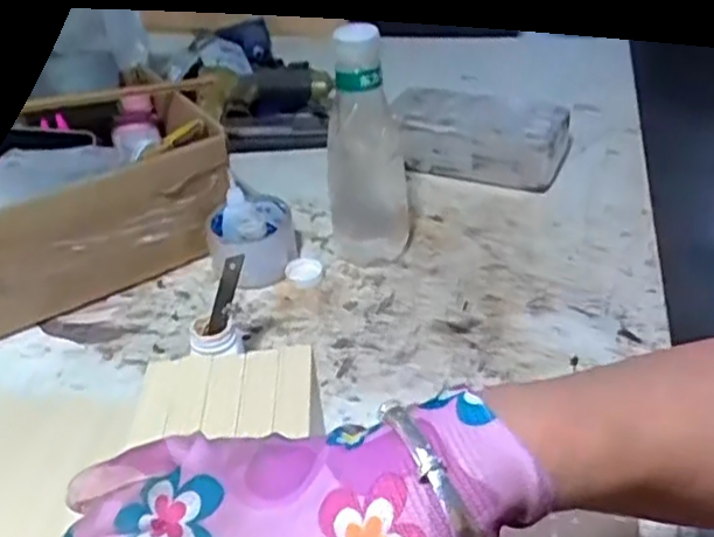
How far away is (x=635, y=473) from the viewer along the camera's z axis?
253 mm

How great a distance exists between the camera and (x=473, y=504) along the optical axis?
0.23m

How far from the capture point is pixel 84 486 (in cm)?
27.7

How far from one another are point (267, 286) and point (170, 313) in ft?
0.32

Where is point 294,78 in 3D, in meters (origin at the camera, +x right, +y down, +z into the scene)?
(-0.086, -0.260, 1.024)

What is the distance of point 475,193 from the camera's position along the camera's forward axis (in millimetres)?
832

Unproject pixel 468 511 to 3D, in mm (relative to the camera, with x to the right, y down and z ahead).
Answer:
(34, 75, 231)

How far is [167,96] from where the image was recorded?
889 mm

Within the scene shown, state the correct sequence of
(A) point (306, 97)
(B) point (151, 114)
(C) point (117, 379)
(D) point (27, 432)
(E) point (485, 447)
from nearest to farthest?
(E) point (485, 447) → (D) point (27, 432) → (C) point (117, 379) → (B) point (151, 114) → (A) point (306, 97)

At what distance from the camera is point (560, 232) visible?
0.75 metres

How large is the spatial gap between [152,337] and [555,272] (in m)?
0.39

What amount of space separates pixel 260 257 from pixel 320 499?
508 mm

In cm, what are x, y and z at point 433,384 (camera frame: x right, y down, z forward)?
(6.4, 9.8, 62.7)

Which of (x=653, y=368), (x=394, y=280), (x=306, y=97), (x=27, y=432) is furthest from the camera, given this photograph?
(x=306, y=97)

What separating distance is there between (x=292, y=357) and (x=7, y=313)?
1.481ft

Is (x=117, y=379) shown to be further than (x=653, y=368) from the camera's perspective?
Yes

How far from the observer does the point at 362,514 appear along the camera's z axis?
0.23 metres

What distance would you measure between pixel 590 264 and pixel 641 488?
1.589 feet

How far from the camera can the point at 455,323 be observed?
2.243 feet

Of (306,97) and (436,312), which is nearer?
(436,312)

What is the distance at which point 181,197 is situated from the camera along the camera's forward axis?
2.445 feet

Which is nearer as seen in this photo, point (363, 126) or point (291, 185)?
point (363, 126)

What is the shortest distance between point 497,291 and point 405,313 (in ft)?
0.30
